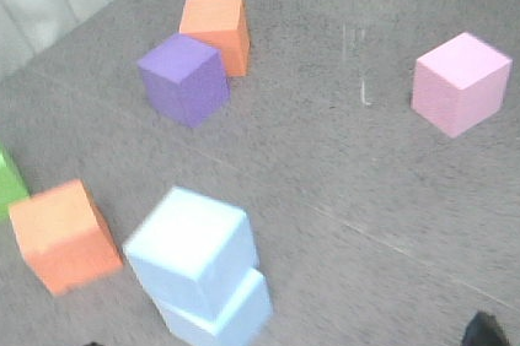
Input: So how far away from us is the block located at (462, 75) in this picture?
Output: It's about 21.7 inches away.
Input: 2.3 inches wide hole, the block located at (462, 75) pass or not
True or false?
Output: false
